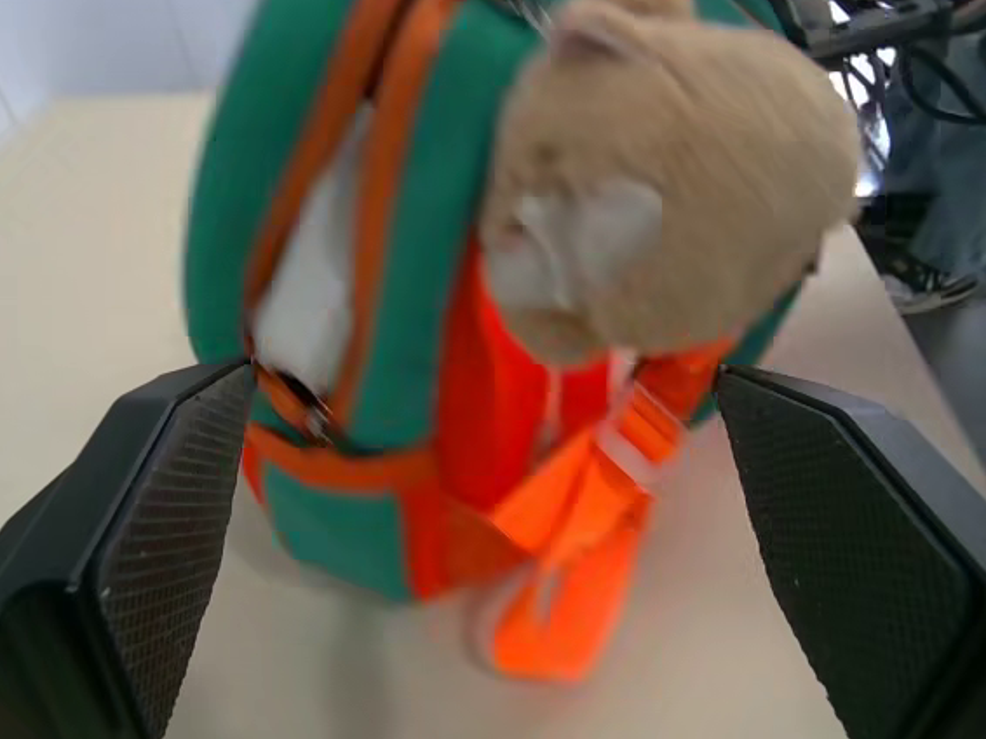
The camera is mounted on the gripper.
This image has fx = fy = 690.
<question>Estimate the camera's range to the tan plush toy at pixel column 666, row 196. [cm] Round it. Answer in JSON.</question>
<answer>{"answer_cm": 12}</answer>
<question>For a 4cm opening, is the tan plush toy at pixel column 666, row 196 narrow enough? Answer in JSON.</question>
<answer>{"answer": false}</answer>
